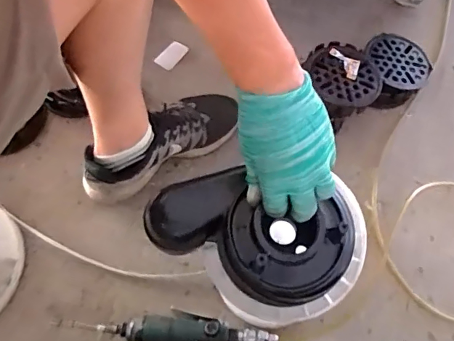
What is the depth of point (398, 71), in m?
0.85
